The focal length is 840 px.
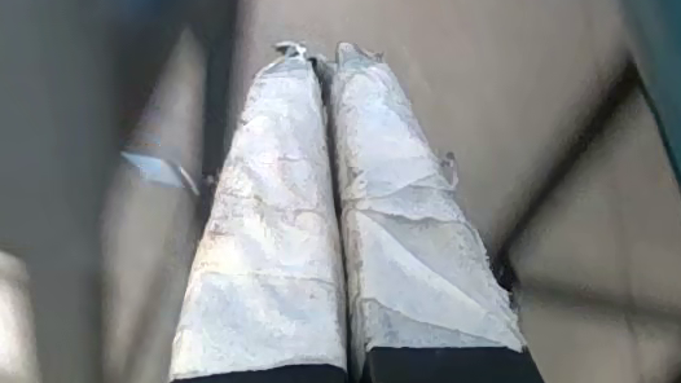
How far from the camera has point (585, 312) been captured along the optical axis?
1.130m

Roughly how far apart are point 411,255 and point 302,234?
1.3 centimetres

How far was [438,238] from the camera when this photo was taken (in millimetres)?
102

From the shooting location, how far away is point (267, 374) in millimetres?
83

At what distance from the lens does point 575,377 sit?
1.063 metres

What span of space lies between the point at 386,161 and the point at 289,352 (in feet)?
0.119

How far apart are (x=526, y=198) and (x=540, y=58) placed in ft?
2.208

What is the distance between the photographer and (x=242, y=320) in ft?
0.291

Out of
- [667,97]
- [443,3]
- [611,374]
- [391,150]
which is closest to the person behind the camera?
[391,150]

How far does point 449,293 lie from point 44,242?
31.3 centimetres

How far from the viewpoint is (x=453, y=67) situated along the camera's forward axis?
144.2 cm

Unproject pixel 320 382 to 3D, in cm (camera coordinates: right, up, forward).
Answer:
(-0.2, -1.8, 8.3)

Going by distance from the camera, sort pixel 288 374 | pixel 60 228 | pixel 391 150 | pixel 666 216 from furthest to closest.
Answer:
pixel 666 216 → pixel 60 228 → pixel 391 150 → pixel 288 374

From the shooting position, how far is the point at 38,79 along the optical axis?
0.299 meters

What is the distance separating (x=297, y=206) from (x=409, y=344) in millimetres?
26

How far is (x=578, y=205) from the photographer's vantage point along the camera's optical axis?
4.159 ft

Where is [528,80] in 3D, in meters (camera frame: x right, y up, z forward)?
(0.316, 0.190, 1.451)

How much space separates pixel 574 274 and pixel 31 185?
95.0 cm

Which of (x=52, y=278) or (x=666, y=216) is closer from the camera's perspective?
(x=52, y=278)

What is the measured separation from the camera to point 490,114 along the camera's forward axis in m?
1.380

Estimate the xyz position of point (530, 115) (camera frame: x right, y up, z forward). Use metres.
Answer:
(0.303, 0.125, 1.390)

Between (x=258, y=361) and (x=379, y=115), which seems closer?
(x=258, y=361)

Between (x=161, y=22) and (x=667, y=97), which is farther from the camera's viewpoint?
(x=667, y=97)
